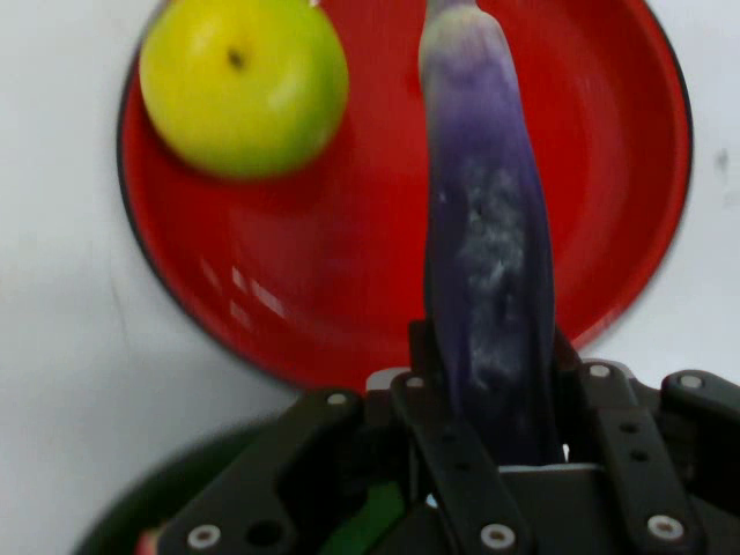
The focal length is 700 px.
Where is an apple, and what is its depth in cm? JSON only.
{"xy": [245, 81], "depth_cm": 25.9}
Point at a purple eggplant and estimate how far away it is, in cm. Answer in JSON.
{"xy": [489, 253], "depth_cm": 15.4}
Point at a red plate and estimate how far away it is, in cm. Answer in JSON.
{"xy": [296, 268], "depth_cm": 29.7}
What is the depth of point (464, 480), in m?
0.11
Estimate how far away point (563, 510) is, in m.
0.11
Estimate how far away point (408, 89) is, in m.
0.31
